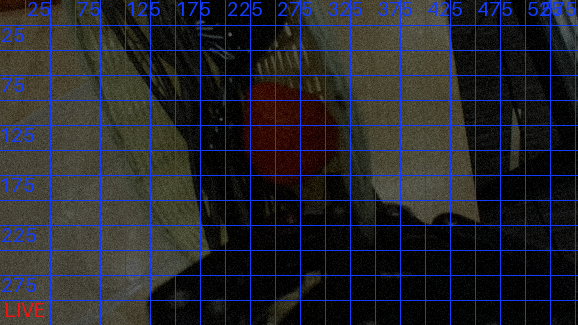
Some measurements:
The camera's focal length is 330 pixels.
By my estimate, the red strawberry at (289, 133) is 15.2 cm from the camera.
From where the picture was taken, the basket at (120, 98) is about 20.8 cm away.
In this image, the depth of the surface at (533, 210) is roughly 119.2 cm.
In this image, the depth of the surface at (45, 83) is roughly 40.9 cm.
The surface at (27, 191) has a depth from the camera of 36.7 cm.
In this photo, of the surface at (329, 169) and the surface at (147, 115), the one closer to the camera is the surface at (329, 169).
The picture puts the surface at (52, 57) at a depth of 42.1 cm.
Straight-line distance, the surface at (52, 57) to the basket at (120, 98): 30.4 cm.
